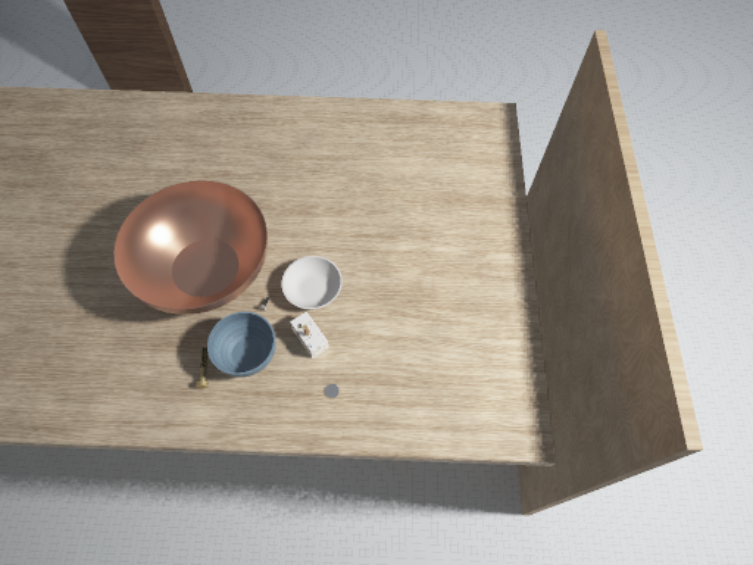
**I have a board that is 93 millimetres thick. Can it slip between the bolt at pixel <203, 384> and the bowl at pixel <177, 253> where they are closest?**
no

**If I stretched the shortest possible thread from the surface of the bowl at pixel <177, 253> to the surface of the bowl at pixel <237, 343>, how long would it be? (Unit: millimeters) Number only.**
18

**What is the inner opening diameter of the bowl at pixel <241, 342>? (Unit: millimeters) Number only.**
103

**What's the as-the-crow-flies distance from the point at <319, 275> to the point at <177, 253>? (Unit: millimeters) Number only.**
268

